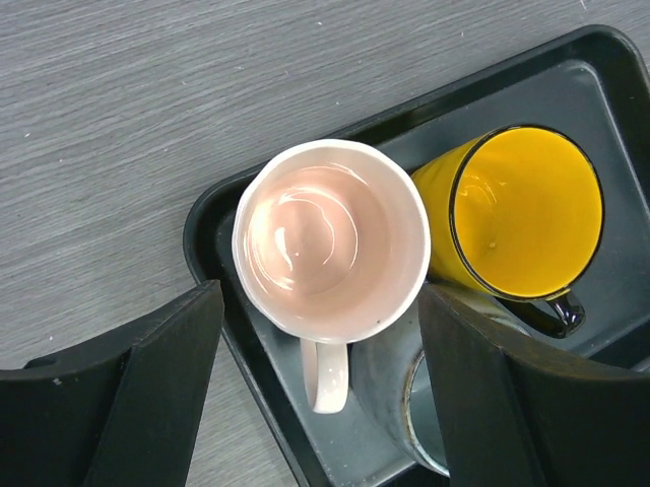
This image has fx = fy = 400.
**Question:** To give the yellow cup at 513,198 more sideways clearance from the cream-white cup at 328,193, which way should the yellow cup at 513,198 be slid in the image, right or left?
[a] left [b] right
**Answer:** b

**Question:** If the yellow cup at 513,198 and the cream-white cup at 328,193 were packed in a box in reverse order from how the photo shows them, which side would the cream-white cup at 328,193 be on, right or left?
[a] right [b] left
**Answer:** a

